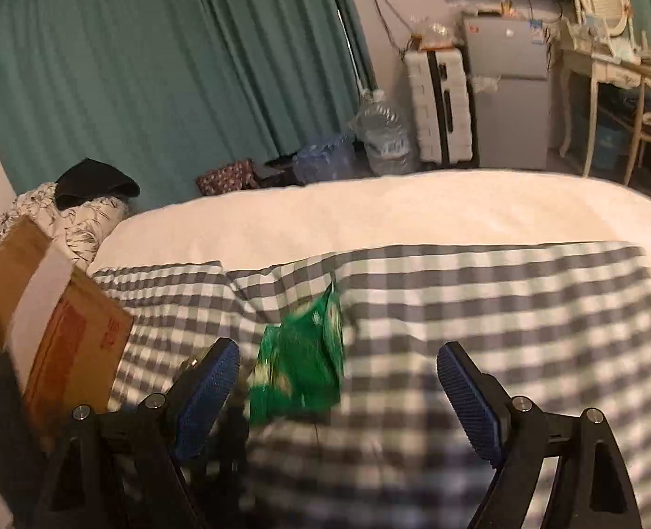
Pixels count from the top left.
the spot at 526,141 camera depth (inches) = 41.4
the packet camera depth (inches) = 4.8
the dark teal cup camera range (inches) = Not found
the spot at 330,380 z distance from camera (inches) = 4.4
